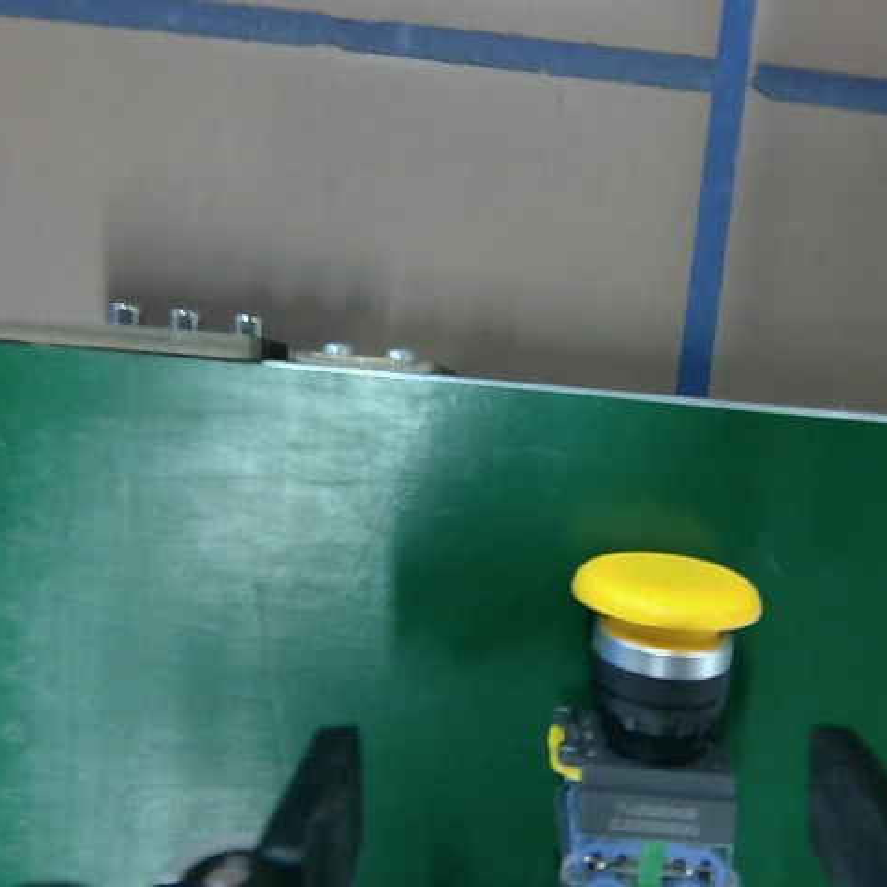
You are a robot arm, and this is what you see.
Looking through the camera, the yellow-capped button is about 189 mm away.
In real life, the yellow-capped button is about 43 mm long.
